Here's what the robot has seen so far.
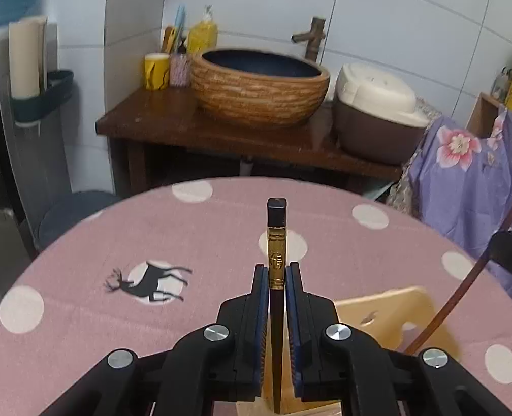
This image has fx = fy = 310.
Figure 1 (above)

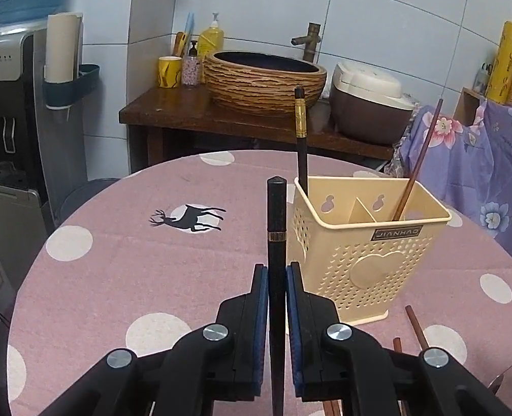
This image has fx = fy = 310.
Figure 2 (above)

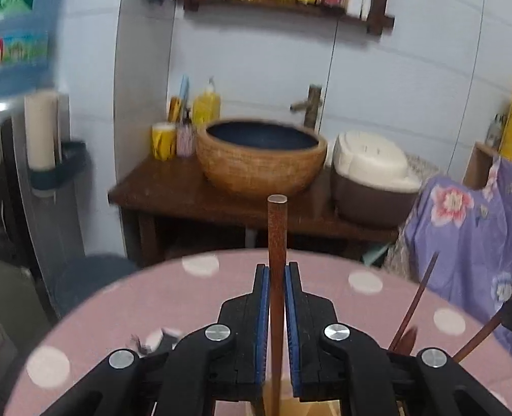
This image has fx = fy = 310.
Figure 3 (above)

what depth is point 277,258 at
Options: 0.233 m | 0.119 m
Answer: 0.119 m
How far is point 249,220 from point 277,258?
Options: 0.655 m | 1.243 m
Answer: 0.655 m
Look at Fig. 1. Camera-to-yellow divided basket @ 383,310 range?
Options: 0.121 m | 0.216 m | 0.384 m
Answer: 0.216 m
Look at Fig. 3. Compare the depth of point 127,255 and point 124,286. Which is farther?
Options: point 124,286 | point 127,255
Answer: point 127,255
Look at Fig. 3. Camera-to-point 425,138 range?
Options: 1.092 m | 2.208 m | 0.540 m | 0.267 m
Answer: 1.092 m
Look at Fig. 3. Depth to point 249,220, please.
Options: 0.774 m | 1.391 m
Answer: 0.774 m
